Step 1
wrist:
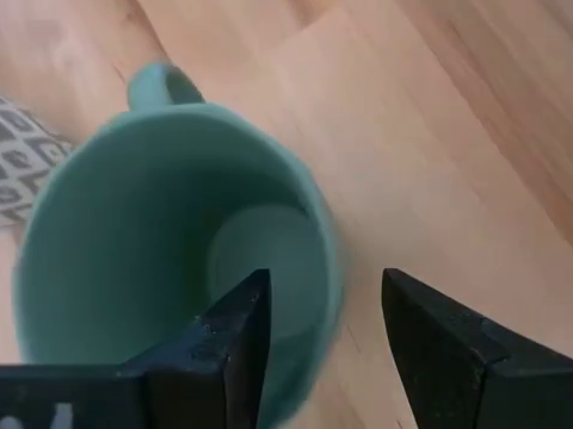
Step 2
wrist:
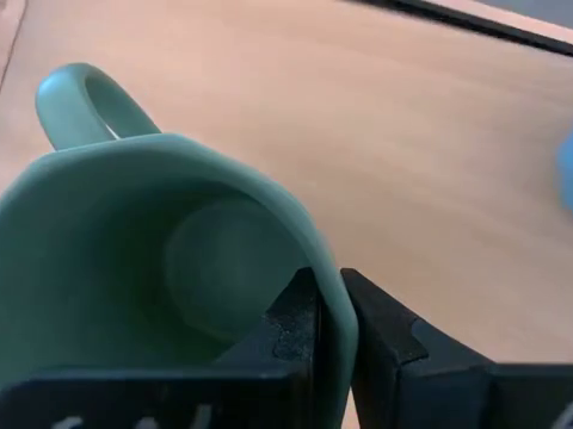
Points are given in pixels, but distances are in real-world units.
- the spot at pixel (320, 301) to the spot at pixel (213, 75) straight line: 17.5 cm.
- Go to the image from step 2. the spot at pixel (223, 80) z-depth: 22.0 cm.
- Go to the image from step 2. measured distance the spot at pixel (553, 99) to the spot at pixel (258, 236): 16.1 cm.
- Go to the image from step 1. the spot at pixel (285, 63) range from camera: 20.2 cm.
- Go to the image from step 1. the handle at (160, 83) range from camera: 12.0 cm.
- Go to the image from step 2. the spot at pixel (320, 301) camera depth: 8.6 cm.
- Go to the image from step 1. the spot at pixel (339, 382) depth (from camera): 17.3 cm.
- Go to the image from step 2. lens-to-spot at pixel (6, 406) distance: 3.6 cm.
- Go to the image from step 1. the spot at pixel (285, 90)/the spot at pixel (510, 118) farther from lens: The spot at pixel (285, 90).
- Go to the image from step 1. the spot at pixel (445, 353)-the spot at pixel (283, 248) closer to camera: The spot at pixel (445, 353).
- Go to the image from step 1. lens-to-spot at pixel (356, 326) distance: 17.4 cm.
